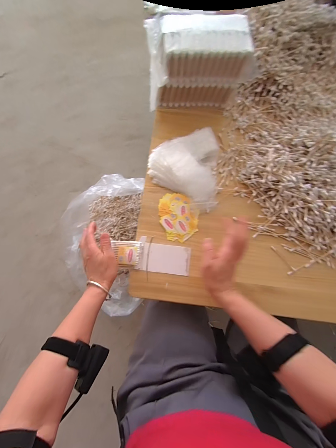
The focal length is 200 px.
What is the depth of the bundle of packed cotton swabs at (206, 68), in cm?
49.0
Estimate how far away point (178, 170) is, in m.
0.464
